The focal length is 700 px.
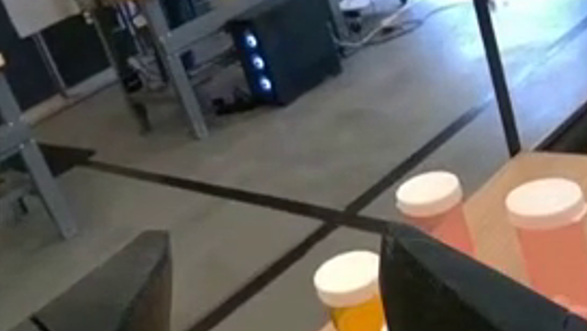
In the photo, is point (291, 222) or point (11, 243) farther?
point (11, 243)

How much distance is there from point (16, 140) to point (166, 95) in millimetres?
1395

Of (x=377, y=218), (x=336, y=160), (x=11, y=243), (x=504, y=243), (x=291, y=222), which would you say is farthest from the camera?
(x=11, y=243)

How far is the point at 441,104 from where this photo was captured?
9.245ft

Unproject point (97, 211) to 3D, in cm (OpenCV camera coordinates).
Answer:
(-84.9, 19.8, 294.0)

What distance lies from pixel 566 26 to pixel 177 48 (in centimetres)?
169.5

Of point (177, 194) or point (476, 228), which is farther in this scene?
point (177, 194)

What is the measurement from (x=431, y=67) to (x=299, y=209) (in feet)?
3.91

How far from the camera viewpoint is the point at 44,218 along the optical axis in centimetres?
304.0

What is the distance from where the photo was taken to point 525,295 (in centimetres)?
8.3

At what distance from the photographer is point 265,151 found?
2.97m

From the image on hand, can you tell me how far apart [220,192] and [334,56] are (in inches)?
47.48

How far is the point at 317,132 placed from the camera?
2.98 metres

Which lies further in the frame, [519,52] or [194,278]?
[519,52]

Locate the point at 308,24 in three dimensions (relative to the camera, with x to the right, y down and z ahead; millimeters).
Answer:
(64, -702, 3473)

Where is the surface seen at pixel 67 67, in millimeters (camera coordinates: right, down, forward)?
(-1391, -602, 4129)

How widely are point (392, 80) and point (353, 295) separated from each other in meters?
3.02

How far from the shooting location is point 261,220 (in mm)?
2426

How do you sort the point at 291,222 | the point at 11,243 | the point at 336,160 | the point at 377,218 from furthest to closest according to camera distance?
1. the point at 11,243
2. the point at 336,160
3. the point at 291,222
4. the point at 377,218

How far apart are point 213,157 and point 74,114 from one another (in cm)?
178.3

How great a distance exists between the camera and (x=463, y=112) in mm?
2697

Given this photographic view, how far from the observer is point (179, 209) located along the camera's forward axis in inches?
106.55

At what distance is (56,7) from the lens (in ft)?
11.74
